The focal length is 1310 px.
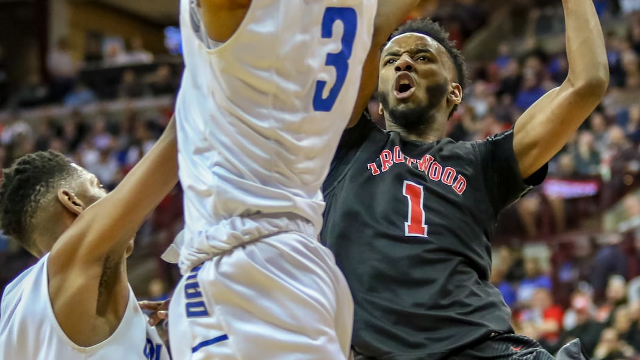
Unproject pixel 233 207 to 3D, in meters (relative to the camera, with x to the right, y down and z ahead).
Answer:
(-0.19, 0.06, 2.90)

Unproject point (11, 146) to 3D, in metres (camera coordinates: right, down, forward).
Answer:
(-4.75, -0.52, 20.17)

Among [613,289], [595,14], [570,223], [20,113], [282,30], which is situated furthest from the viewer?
[20,113]

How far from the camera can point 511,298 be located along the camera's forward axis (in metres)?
11.6

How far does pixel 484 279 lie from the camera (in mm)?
4180

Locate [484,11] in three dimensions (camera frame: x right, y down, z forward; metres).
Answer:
(2.57, -2.63, 20.49)

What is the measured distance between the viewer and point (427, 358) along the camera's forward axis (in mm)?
3934

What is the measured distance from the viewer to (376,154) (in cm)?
425

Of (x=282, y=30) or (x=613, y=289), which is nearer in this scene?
(x=282, y=30)

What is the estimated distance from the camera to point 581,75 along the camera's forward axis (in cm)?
404

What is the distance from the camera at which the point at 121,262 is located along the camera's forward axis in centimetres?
352

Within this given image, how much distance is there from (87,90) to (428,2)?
18.9 feet

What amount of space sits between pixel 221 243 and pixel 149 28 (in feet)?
79.6

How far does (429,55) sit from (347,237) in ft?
2.36

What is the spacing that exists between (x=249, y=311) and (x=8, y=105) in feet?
67.0

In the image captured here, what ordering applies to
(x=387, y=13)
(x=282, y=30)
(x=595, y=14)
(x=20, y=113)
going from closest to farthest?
(x=282, y=30)
(x=387, y=13)
(x=595, y=14)
(x=20, y=113)

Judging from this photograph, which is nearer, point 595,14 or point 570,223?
point 595,14

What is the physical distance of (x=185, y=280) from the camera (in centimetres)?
297

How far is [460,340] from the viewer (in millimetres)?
3953

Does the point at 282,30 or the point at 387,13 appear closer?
the point at 282,30

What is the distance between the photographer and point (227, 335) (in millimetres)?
2884

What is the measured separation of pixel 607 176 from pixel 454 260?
9.86 meters

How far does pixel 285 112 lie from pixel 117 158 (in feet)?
51.4
